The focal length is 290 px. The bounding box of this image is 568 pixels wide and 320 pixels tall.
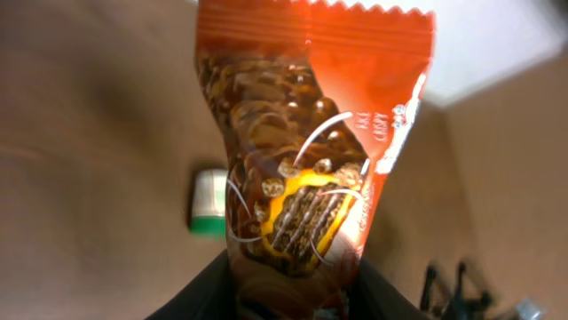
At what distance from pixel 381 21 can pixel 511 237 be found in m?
1.035

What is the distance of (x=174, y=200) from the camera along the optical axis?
0.428 m

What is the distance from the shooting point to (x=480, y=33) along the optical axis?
0.678 m

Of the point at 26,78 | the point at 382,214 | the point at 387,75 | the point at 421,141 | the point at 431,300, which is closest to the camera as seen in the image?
the point at 387,75

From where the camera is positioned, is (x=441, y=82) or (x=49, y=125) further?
(x=441, y=82)

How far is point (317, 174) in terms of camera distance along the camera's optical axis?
0.216 feet

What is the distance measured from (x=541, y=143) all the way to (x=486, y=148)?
0.136 metres

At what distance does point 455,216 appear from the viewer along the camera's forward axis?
2.949 feet

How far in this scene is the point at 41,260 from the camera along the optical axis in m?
0.324

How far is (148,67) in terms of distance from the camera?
463 millimetres

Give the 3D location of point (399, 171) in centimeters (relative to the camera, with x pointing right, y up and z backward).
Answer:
(31.2, -2.9, -79.2)

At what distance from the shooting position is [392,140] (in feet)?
0.219

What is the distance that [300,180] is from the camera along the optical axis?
2.59 inches

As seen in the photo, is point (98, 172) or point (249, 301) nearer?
point (249, 301)

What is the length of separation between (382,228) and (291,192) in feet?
2.204

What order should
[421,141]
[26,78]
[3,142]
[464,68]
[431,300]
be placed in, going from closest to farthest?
1. [3,142]
2. [26,78]
3. [431,300]
4. [464,68]
5. [421,141]

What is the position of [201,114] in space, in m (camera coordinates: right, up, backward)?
(-0.144, 0.079, -0.494)

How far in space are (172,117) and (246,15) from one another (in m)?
0.431

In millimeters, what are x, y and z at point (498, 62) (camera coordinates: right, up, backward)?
(587, 270, -789)

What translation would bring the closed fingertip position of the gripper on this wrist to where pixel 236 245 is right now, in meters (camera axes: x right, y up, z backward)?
(-0.011, 0.013, 0.026)

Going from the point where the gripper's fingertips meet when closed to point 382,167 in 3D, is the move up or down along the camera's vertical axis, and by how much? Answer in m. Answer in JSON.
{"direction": "up", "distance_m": 0.032}

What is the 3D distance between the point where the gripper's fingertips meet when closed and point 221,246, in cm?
37.9

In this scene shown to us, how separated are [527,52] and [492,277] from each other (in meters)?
0.650

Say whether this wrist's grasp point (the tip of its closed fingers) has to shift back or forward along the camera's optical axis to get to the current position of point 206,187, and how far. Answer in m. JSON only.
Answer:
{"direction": "forward", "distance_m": 0.308}

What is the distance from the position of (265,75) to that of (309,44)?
12 mm

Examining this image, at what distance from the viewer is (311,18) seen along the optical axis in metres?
0.067

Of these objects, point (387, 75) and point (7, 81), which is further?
point (7, 81)
